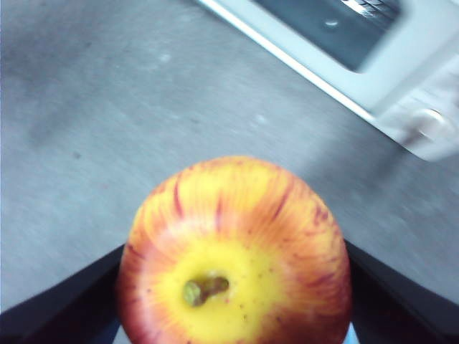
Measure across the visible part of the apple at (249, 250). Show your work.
Real span ≈ 5.9 cm
Opposite edges: (124, 250), (346, 250)
Apparent span = 346 - 124 = 222 px
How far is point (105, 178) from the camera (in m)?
0.32
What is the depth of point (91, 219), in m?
0.31
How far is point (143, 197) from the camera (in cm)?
31.8
